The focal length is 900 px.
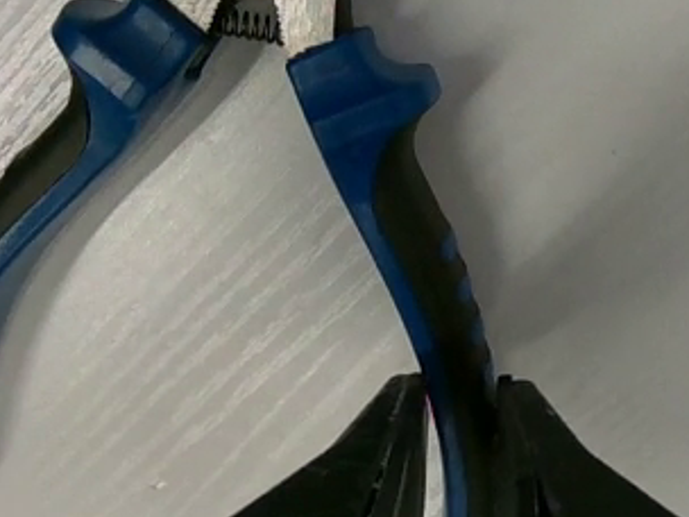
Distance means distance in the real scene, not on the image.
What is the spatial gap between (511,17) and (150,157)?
6.4 cm

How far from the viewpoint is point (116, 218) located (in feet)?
0.527

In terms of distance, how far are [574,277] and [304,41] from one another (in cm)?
6.0

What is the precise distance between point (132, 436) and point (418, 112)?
8.6 centimetres

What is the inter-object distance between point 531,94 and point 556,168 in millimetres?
13

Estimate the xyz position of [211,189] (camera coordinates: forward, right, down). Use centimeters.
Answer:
(15.6, -2.2, -1.2)

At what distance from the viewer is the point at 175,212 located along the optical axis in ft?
0.520

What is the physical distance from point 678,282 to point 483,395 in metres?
0.039

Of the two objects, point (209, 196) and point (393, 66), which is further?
point (209, 196)

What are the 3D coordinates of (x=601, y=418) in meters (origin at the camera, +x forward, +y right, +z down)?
(0.158, 0.047, 0.029)

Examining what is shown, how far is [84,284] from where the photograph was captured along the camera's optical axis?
0.166 metres

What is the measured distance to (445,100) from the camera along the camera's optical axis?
145 mm

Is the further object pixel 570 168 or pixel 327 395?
pixel 327 395

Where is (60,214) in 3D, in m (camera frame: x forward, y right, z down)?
(0.154, -0.046, -0.007)

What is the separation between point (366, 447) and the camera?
0.108m

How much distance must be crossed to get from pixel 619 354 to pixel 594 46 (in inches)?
2.12

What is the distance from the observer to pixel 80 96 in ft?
0.459

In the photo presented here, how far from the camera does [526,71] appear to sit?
141 millimetres

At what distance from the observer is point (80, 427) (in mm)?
176

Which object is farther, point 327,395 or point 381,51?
point 327,395

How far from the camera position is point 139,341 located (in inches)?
6.60
